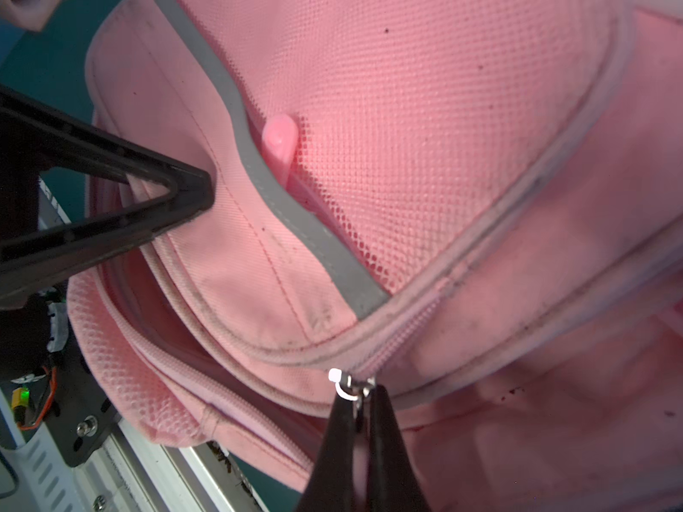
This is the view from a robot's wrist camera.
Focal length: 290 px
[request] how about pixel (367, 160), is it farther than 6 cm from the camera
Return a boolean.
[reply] True
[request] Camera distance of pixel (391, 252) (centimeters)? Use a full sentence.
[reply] Pixel (391, 252) lies at roughly 8.4 cm from the camera.
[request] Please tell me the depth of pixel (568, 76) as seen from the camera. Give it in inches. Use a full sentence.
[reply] The distance from the camera to pixel (568, 76) is 2.6 in.
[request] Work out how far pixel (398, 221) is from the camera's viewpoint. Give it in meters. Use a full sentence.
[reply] The camera sees pixel (398, 221) at a depth of 0.083 m.
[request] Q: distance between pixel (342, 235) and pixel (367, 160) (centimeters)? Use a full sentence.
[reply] A string stretched from pixel (342, 235) to pixel (367, 160) would measure 2.3 cm.
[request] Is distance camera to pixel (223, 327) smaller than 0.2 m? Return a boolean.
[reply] True
